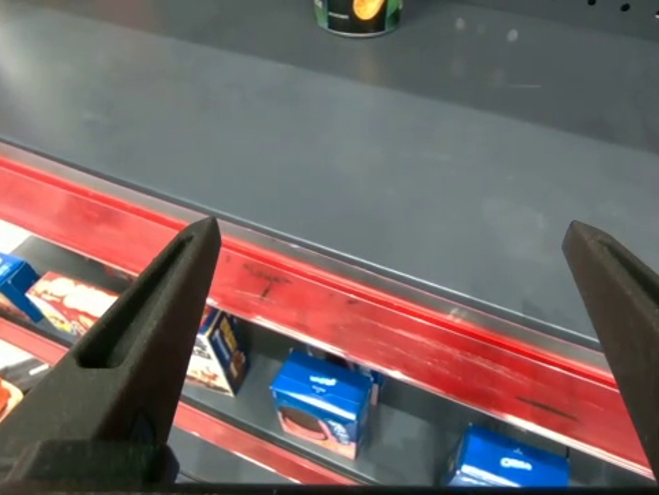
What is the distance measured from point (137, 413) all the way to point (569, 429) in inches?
6.51

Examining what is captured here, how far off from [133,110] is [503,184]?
7.89 inches

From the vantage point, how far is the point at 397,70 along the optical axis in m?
0.276

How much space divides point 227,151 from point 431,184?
0.339 ft

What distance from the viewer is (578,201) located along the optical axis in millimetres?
204

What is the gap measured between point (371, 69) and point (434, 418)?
405 millimetres

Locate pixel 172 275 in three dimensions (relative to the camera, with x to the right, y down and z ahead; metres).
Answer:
(-0.034, 0.006, 0.101)

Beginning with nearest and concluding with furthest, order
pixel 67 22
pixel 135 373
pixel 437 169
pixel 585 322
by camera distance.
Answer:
pixel 135 373 → pixel 585 322 → pixel 437 169 → pixel 67 22

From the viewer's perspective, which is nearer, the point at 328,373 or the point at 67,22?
the point at 67,22

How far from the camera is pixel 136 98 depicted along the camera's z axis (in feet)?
0.866

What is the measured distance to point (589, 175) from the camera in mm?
214

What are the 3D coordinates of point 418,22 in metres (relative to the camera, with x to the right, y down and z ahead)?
(0.062, -0.158, 0.314)

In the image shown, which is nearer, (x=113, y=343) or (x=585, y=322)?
(x=113, y=343)

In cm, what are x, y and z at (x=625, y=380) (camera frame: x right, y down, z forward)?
(6.3, 2.8, 9.1)

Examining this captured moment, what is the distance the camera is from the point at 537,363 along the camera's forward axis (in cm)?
16.4

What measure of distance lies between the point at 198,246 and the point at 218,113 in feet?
0.532

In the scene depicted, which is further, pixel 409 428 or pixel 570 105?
pixel 409 428

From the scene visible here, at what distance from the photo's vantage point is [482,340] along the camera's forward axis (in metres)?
0.169

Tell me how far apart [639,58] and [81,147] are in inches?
13.26

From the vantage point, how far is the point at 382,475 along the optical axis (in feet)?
1.605

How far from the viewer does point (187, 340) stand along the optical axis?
10.3cm

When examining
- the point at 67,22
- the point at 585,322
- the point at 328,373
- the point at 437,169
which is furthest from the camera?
the point at 328,373

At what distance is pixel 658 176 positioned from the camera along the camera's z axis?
213 mm
